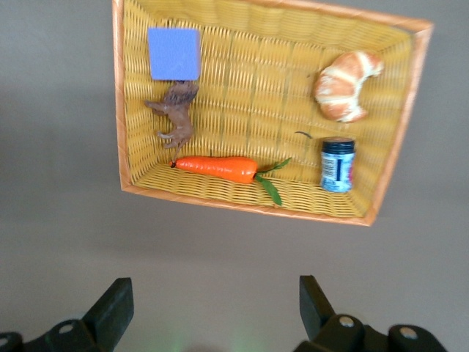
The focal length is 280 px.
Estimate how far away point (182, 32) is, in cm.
34.7
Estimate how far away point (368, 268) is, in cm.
53.4
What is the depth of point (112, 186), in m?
0.491
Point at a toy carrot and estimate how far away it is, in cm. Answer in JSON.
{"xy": [237, 169], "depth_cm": 44.2}
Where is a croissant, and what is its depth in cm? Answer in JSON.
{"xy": [338, 89], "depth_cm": 38.3}
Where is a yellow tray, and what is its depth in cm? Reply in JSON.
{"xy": [267, 49], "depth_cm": 41.3}
